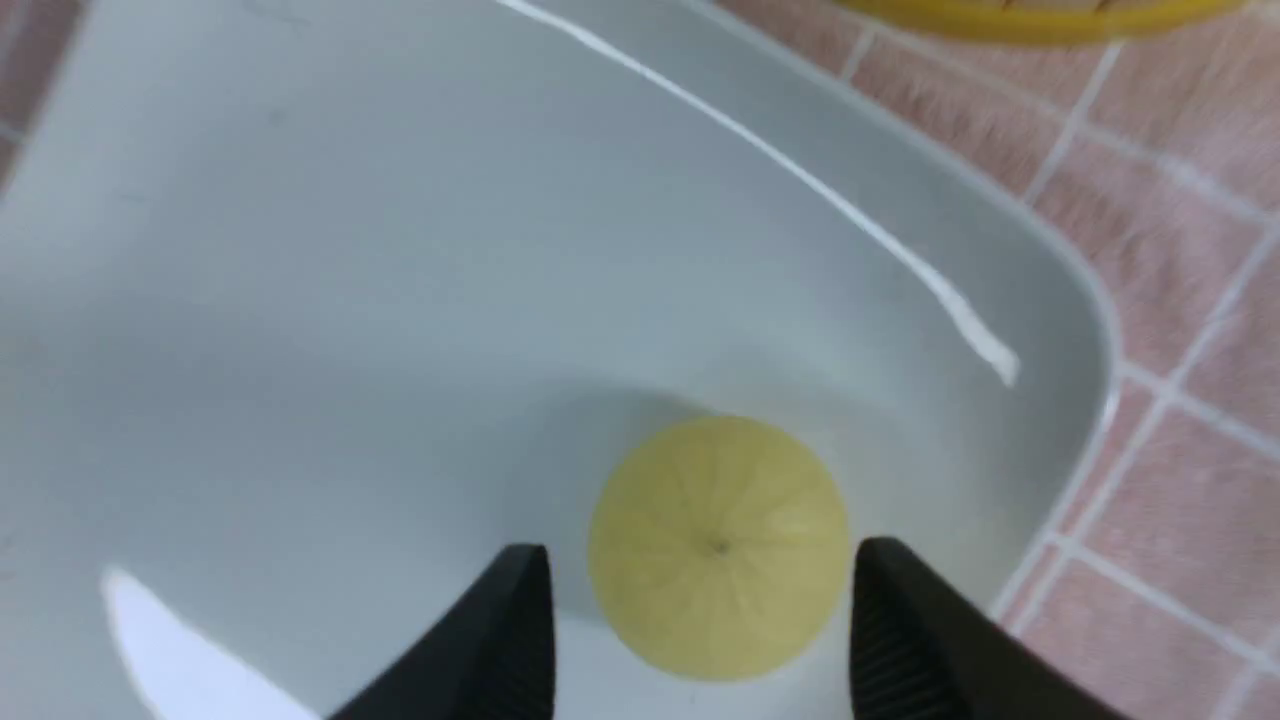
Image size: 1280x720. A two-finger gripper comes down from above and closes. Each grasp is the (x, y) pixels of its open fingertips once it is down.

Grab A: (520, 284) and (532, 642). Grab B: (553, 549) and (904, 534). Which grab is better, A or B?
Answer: B

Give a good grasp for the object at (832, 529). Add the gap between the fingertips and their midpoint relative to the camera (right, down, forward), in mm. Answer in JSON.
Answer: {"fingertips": [[566, 491], [886, 570]], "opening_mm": 77, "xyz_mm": [15, 36, 213]}

